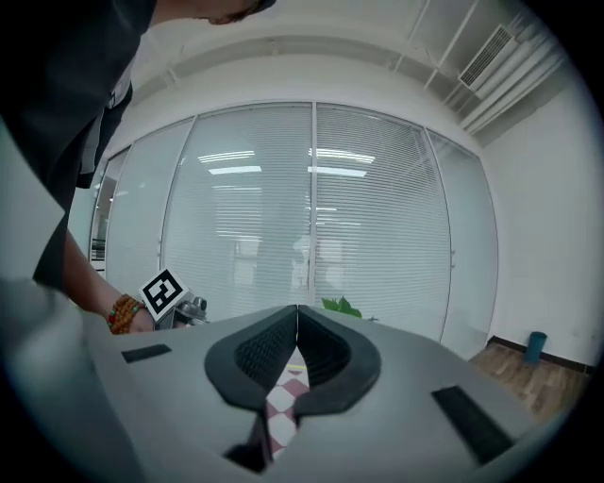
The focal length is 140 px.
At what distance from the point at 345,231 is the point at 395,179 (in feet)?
1.843

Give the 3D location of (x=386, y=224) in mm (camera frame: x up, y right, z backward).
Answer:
(92, 542, -827)

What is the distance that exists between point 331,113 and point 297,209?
0.907 metres

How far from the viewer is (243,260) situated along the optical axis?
81.0 centimetres

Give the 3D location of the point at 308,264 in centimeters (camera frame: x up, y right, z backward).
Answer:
(-15.0, 3.9, -80.7)

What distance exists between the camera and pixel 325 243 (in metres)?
0.811

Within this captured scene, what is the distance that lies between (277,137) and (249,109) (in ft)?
1.544

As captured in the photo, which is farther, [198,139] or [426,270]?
[198,139]

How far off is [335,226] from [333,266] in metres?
0.231

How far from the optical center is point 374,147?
0.899m

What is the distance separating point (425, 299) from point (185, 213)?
178.4cm

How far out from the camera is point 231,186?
0.859 m

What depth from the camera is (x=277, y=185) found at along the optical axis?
0.860 metres

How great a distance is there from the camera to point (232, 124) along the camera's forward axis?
0.924 metres

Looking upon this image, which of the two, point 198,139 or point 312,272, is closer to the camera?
point 312,272

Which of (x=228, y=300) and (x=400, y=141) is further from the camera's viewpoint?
(x=400, y=141)

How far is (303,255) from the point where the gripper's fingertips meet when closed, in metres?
0.710

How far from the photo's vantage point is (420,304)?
75.9 cm

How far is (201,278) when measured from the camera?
79.3cm

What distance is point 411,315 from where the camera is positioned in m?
0.750

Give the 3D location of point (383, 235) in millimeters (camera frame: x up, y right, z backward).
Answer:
(19, 514, -818)

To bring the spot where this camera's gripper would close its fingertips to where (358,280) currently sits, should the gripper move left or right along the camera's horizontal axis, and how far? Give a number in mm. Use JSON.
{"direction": "right", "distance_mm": 340}

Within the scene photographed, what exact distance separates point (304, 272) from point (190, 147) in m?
1.359

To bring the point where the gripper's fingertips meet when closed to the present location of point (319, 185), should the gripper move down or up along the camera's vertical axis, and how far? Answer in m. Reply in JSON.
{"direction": "up", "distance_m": 0.385}

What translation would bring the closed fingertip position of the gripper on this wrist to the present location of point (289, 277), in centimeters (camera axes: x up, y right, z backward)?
(-17.4, -6.2, -69.5)
